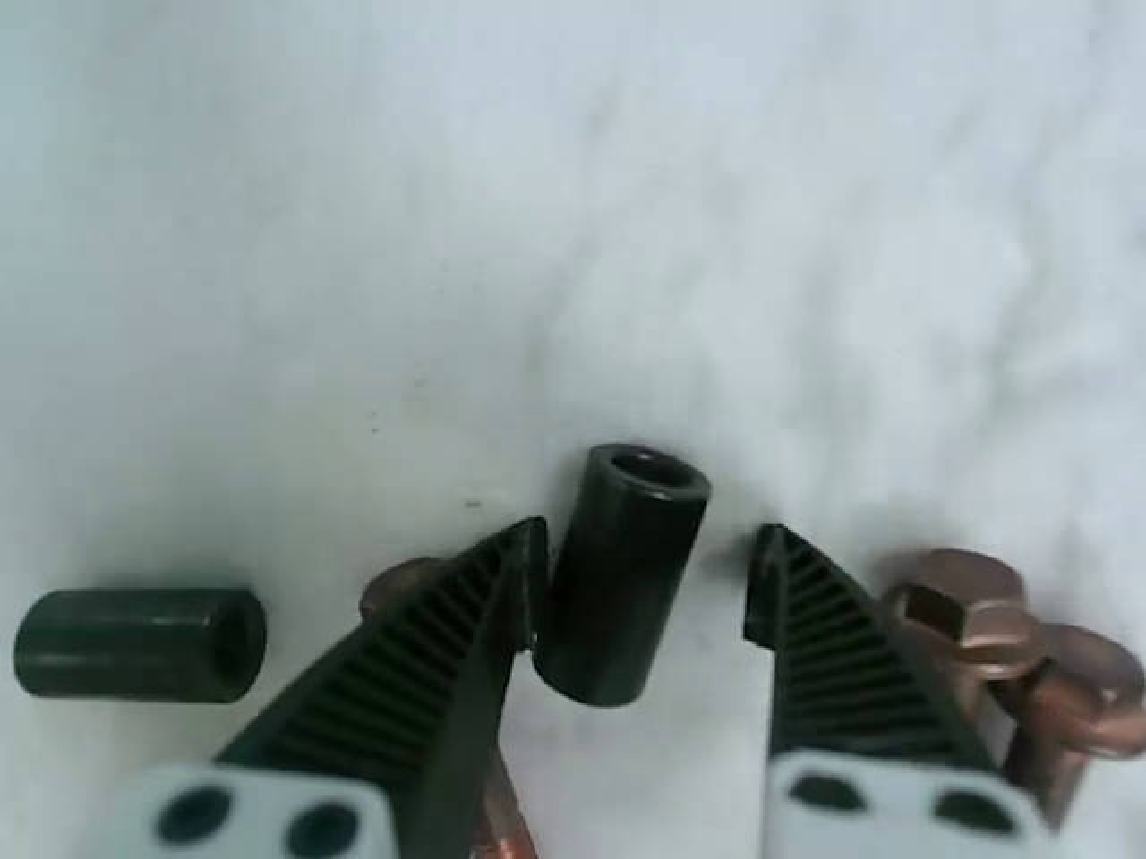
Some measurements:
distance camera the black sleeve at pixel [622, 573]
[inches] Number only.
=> 4.9
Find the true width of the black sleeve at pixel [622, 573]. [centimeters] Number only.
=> 1.9
